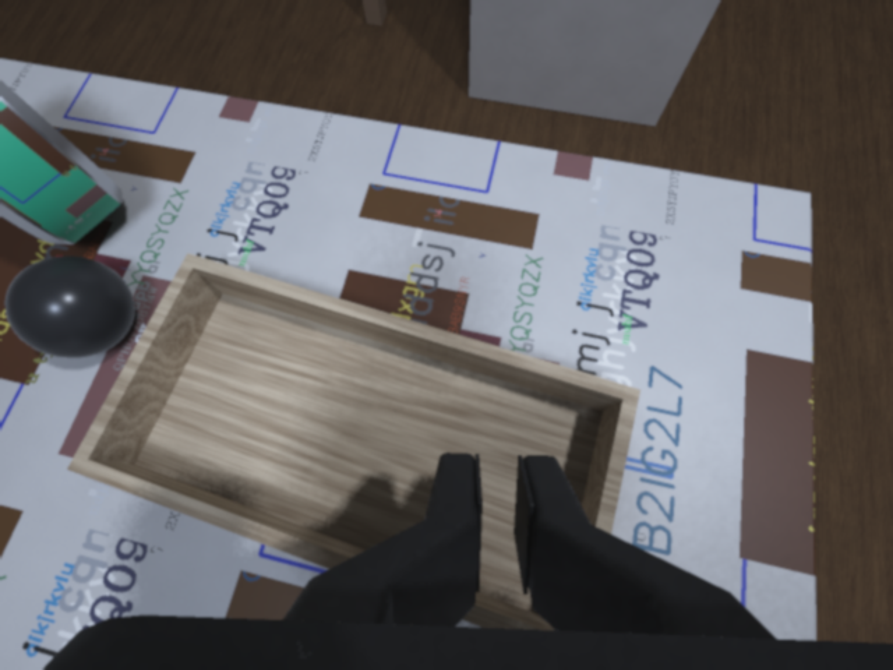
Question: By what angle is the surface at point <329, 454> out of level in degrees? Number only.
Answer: 0

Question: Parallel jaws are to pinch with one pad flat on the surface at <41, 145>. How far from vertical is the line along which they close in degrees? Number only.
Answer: 70

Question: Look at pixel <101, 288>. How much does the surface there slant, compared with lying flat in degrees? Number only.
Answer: 62

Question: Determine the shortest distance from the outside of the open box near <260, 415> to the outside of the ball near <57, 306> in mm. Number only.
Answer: 19

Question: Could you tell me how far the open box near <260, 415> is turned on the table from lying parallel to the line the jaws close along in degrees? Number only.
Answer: 17

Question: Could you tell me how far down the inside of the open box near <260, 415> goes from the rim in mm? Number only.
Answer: 24

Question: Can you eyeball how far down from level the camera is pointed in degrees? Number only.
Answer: 71

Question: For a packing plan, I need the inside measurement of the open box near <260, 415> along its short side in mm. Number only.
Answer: 74

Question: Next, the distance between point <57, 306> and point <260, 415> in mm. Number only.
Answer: 79

